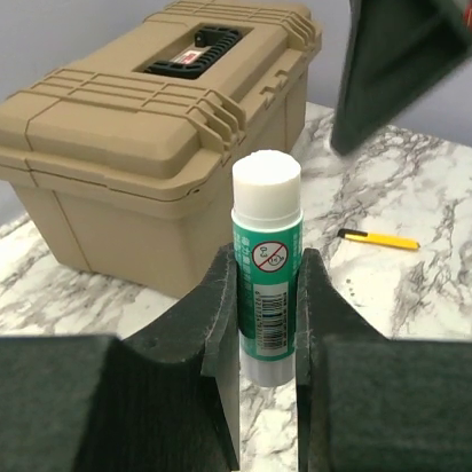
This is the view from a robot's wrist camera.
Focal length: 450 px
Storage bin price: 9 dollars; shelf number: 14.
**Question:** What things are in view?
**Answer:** Glue stick, tan hard case, yellow and black tool, gripper jaws, marbled surface.

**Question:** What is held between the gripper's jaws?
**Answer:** It is a green and white glue stick with a white cap.

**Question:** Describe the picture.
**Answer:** A dark gripper holds a green and white glue stick over a marbled surface, with a tan hard case and a slim yellow and black tool behind it.

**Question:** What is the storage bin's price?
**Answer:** The storage bin's price is 9 dollars.

